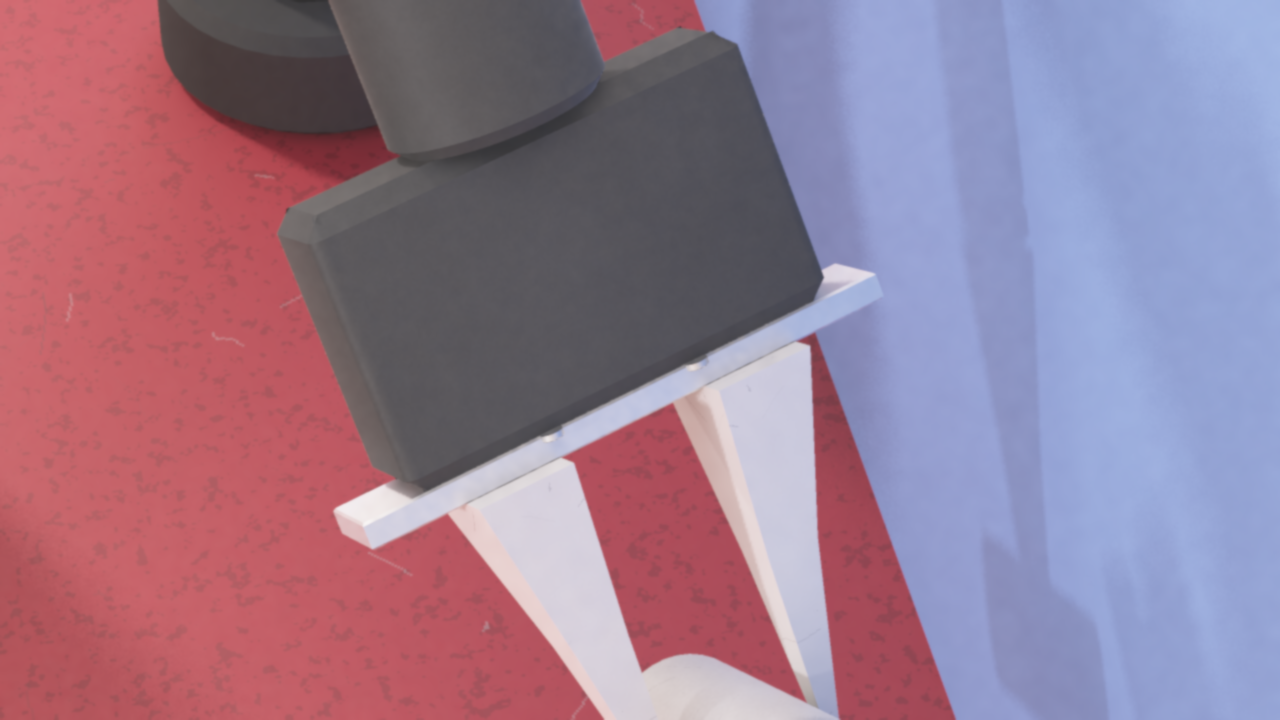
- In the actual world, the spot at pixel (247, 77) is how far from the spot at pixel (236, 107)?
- 1.3 cm
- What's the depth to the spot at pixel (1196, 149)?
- 75.9 cm
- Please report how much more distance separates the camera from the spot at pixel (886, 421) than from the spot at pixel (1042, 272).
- 17.0 cm
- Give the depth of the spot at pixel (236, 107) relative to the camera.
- 117.3 cm
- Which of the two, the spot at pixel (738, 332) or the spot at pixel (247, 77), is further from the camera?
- the spot at pixel (247, 77)
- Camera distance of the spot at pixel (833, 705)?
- 87.8 cm
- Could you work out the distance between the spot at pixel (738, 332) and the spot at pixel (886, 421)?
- 20.3 cm
